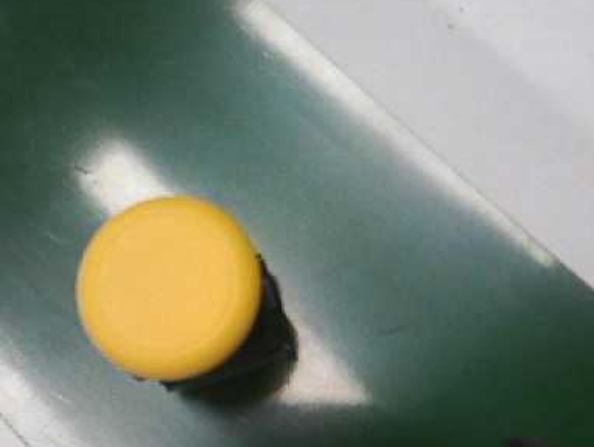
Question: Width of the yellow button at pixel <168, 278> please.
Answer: 3.6 cm

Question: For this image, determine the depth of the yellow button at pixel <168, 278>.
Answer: 15.0 cm

